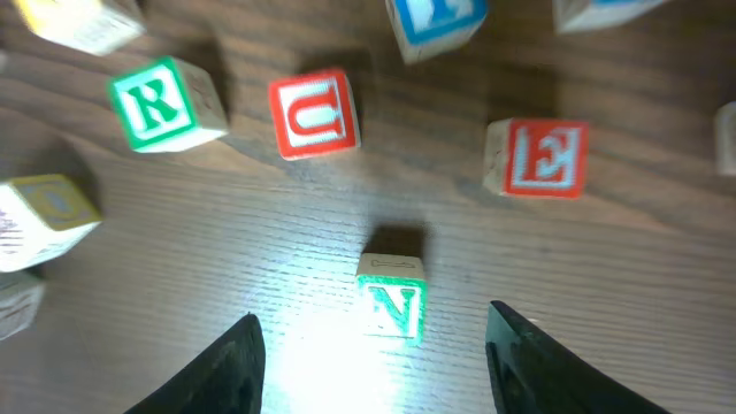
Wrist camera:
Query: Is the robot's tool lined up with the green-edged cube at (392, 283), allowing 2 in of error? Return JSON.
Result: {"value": true}
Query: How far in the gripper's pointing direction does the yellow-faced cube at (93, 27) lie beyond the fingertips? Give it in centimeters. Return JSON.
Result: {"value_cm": 9.6}
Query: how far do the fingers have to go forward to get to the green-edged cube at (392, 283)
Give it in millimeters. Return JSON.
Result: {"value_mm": 54}
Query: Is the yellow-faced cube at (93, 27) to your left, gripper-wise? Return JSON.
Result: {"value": true}
